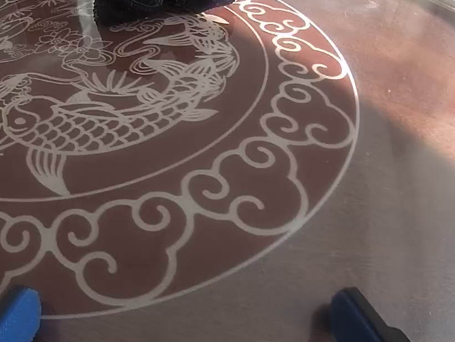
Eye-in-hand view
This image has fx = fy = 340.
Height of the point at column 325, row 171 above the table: 0 centimetres
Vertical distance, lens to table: 12 centimetres
